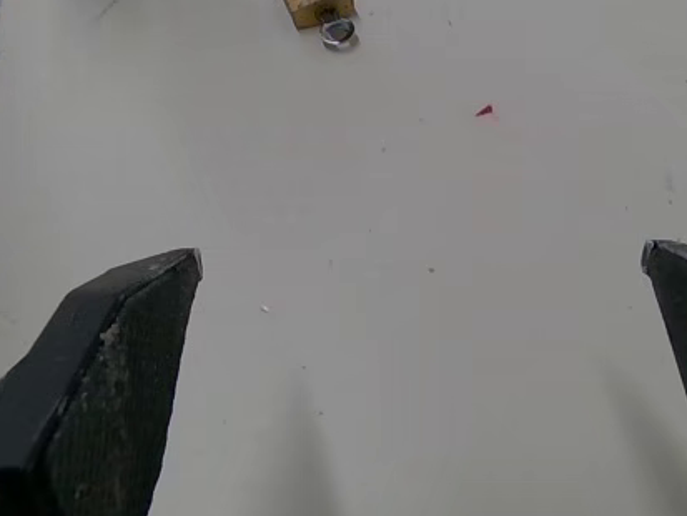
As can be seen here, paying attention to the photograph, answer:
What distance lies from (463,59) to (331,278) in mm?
96

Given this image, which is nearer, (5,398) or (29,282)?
(5,398)

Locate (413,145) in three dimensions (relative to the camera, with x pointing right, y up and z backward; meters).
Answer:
(0.022, 0.035, -0.202)

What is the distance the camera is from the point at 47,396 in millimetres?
63

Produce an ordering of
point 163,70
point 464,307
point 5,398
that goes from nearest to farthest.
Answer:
point 5,398, point 464,307, point 163,70

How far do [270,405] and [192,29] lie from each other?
0.149 meters

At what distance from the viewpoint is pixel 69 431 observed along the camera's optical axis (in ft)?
0.207

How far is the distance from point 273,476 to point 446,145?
0.108 m

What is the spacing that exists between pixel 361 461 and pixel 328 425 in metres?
0.012

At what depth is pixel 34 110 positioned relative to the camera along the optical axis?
220 mm

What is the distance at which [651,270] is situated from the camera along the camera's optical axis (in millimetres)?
102

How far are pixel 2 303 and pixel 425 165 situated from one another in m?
0.126

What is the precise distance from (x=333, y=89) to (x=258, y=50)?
35 millimetres

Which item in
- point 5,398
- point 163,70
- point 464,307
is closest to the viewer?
point 5,398

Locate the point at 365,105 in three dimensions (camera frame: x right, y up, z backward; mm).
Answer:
(7, 50, -213)

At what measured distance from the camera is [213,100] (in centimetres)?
21.9

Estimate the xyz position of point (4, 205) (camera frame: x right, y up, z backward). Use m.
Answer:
(-0.103, 0.016, -0.200)

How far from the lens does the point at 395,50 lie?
0.226 meters

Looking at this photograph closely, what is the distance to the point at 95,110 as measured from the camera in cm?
22.0

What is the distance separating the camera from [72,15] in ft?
0.812

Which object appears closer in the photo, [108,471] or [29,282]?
[108,471]

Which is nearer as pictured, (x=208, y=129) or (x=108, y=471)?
(x=108, y=471)

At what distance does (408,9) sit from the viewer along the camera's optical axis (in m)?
0.237
